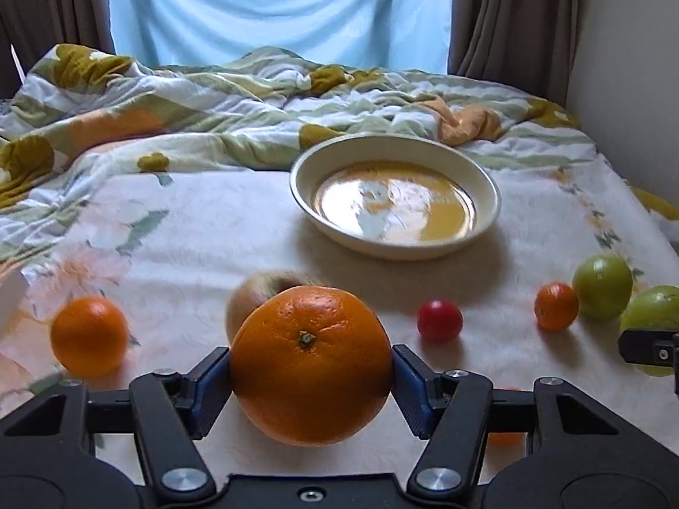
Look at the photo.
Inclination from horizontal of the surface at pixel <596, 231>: 0 deg
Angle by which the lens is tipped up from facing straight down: 48 deg
